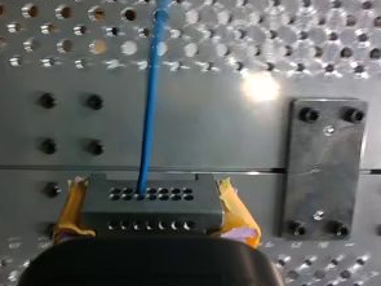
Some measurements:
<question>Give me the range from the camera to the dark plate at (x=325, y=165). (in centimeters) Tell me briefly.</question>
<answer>Somewhere near 26.4 cm.</answer>
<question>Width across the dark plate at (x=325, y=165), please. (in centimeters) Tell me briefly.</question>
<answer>Something like 5.0 cm.</answer>
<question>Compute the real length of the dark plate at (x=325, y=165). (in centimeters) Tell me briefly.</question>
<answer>Estimated 9.8 cm.</answer>
